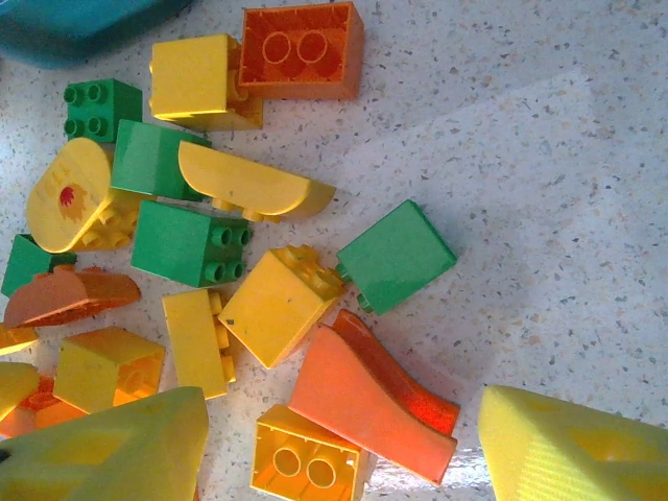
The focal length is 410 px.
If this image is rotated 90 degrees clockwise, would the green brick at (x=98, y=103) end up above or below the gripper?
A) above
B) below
A) above

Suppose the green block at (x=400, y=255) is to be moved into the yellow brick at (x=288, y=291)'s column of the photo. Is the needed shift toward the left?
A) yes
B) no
A) yes

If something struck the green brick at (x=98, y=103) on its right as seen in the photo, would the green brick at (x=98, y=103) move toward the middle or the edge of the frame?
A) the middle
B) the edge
B) the edge

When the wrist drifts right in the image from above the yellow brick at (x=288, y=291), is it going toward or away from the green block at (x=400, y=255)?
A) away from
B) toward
B) toward

